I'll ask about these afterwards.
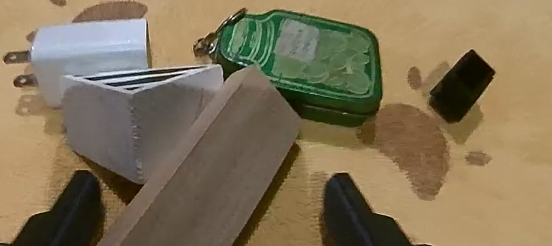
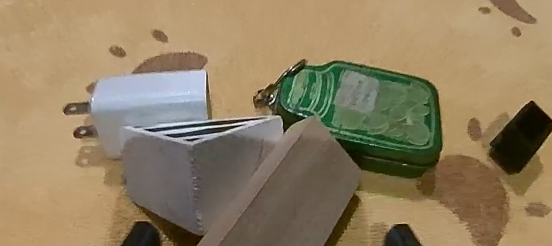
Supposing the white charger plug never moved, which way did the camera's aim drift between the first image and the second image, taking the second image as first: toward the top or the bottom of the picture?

the bottom

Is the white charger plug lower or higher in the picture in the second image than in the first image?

lower

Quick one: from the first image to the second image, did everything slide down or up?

down

